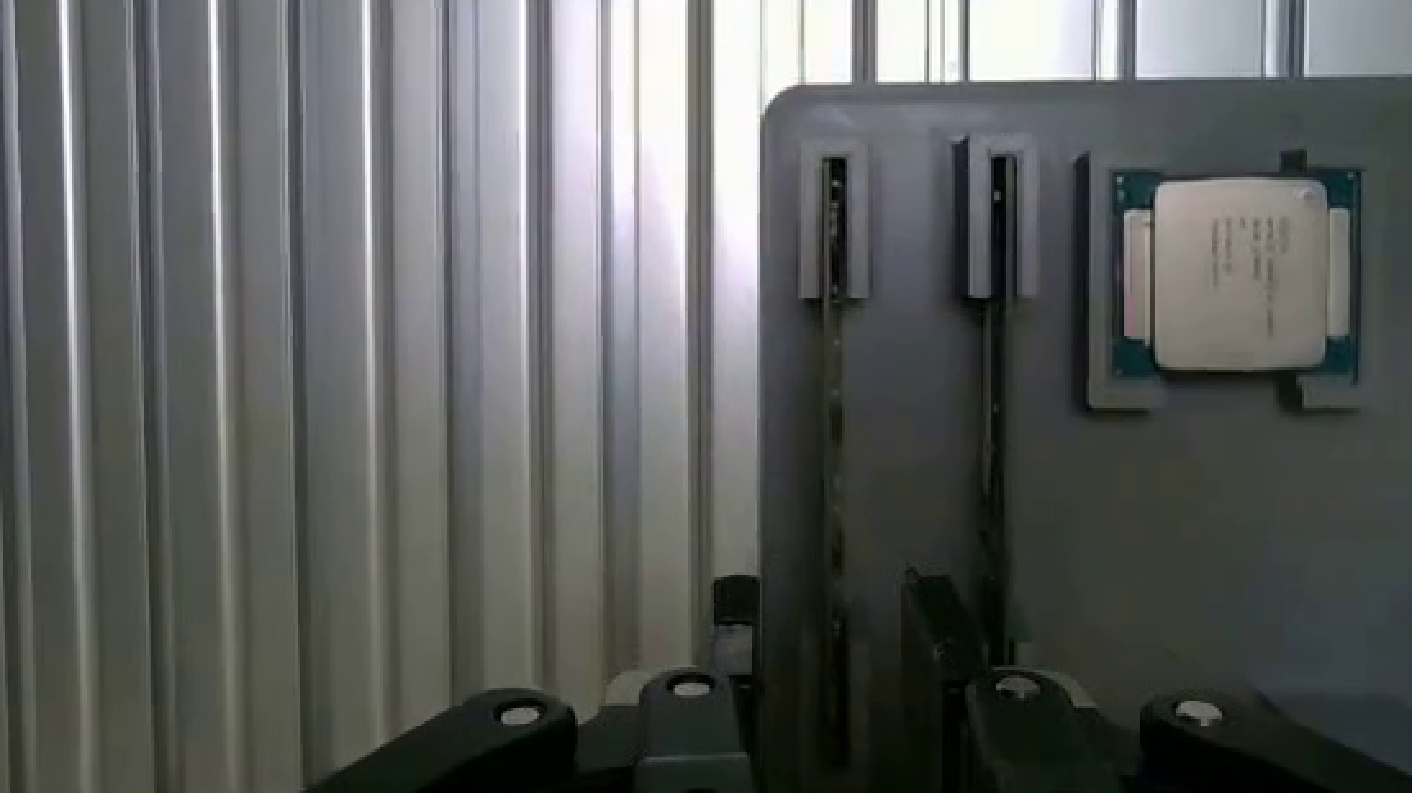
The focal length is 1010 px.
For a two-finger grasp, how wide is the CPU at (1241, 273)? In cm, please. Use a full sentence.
The span of the CPU at (1241, 273) from edge to edge is 5.1 centimeters.
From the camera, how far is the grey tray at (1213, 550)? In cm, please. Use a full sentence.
Seen from the camera, the grey tray at (1213, 550) lies at a depth of 23.6 centimeters.
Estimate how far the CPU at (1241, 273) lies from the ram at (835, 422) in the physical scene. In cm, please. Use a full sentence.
The distance of the ram at (835, 422) from the CPU at (1241, 273) is about 9.5 centimeters.
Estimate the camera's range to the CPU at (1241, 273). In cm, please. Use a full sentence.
From the viewpoint of this photo, the CPU at (1241, 273) is 21.9 centimeters away.
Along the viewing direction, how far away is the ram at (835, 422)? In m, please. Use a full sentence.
The z-distance from the camera to the ram at (835, 422) is 0.233 meters.
